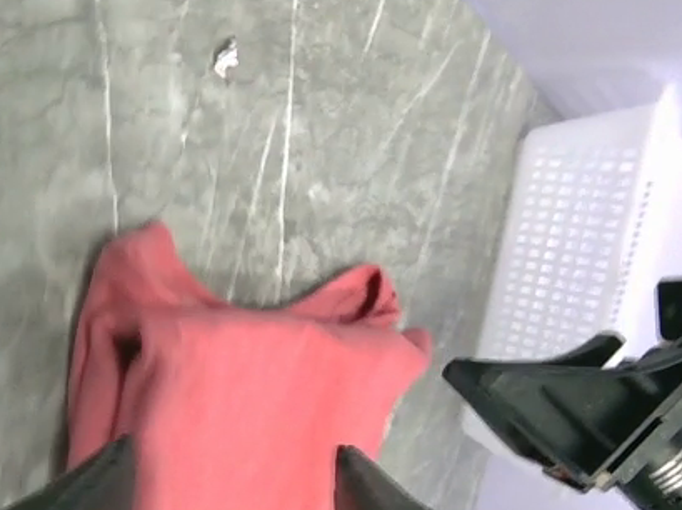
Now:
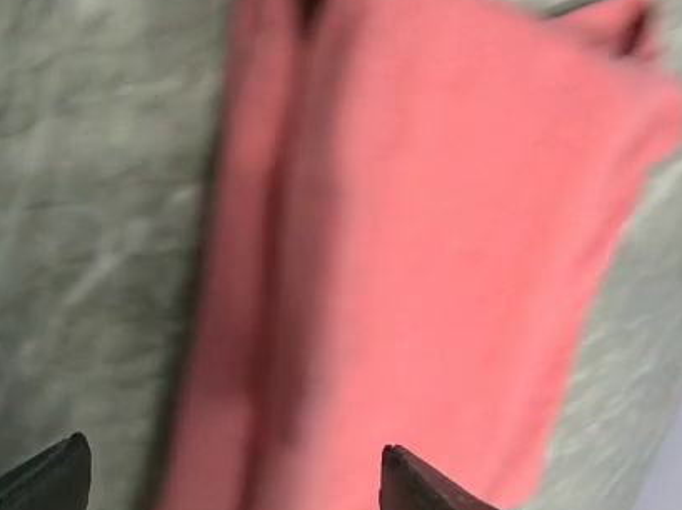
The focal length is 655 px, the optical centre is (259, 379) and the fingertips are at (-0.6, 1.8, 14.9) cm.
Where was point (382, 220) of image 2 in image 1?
[187, 479]
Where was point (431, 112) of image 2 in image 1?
[216, 404]
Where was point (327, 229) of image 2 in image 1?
[147, 493]
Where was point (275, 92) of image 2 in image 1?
[105, 404]
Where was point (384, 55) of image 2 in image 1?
[177, 383]
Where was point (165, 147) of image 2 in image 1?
[28, 442]
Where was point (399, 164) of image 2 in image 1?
[195, 442]
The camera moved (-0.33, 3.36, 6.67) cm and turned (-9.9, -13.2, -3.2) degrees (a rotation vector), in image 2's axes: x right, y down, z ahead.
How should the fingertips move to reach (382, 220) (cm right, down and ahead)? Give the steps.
Match in image 1: (187, 479)
Lens distortion: small
Corrected for the turn = (187, 479) rotated by (9.9, 13.2, 3.2) degrees = (337, 365)
Disparity in y = 365 - 220 = 145 px
Pixels from centre = 365 - 379 = -14 px
Depth = (focal length * move down - pixels from centre * move ahead) / disparity = (655 * 3.36 - (-14) * 6.67) / 145 = (2200.8 - (-93.38)) / 145 = 2294.18 / 145 = 15.8 cm
Right of the camera = (x - centre x) * depth / focal length = (382 - 259) * 15.8 / 655 = 3.0 cm
Down from the camera = (y - centre y) * depth / focal length = (220 - 379) * 15.8 / 655 = -3.8 cm
From the fingertips = (right, down, depth) - fingertips = (3.0, -3.8, 15.8) - (-0.6, 1.8, 14.9) = (3.6, -5.6, 0.9) cm
Between the fingers? no
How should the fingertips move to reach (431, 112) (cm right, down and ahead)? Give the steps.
Match in image 1: (216, 404)
Lens distortion: small
Corrected for the turn = (216, 404) rotated by (9.9, 13.2, 3.2) degrees = (370, 291)
Disparity in y = 291 - 112 = 179 px
Pixels from centre = 291 - 379 = -88 px
Depth = (focal length * move down - pixels from centre * move ahead) / disparity = (655 * 3.36 - (-88) * 6.67) / 179 = (2200.8 - (-586.96)) / 179 = 2787.76 / 179 = 15.6 cm
Right of the camera = (x - centre x) * depth / focal length = (431 - 259) * 15.6 / 655 = 4.1 cm
Down from the camera = (y - centre y) * depth / focal length = (112 - 379) * 15.6 / 655 = -6.4 cm
From the fingertips = (right, down, depth) - fingertips = (4.1, -6.4, 15.6) - (-0.6, 1.8, 14.9) = (4.7, -8.2, 0.7) cm
Between the fingers? no
